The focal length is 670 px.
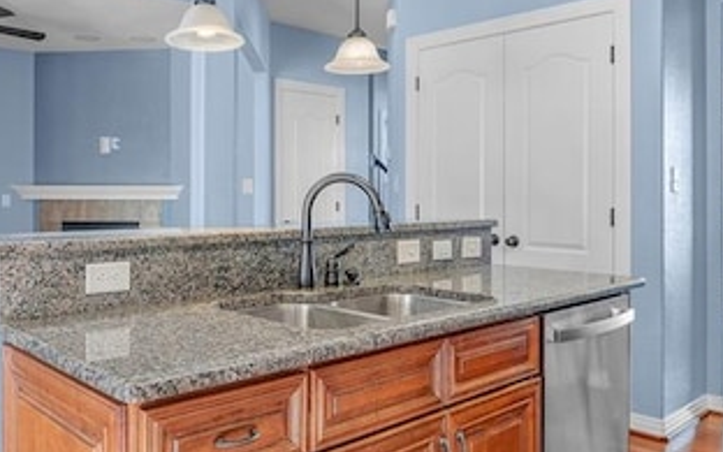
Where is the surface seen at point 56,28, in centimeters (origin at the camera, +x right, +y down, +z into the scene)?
(-254, -164, 515)

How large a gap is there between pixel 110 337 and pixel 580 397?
149 cm

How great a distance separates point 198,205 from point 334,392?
2.74 metres

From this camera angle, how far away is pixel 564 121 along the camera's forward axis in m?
3.95

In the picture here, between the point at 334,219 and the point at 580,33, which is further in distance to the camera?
the point at 334,219

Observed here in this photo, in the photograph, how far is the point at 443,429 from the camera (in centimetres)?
172

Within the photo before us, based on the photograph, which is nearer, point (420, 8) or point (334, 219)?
point (420, 8)

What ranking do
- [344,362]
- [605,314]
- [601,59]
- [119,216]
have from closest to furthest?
[344,362], [605,314], [601,59], [119,216]

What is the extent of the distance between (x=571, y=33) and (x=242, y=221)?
2434 mm

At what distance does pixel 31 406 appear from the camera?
1.39 m

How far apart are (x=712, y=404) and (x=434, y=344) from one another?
2996 mm

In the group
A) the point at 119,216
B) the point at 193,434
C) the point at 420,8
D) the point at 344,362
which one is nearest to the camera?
the point at 193,434

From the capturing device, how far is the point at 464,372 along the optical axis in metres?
1.78

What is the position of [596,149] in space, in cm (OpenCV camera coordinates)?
(123, -42, 385)

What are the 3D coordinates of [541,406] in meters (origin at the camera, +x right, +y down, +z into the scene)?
(0.50, 0.52, 2.06)

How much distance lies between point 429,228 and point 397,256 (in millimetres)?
233

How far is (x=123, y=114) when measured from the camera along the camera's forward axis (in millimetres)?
6036

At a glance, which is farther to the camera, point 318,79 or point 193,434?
point 318,79

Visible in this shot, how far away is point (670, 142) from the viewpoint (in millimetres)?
3693

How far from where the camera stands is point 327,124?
680 cm

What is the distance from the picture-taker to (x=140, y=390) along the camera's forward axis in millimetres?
1075

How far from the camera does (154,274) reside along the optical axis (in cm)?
175

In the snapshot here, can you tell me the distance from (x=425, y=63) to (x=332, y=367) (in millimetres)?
3402
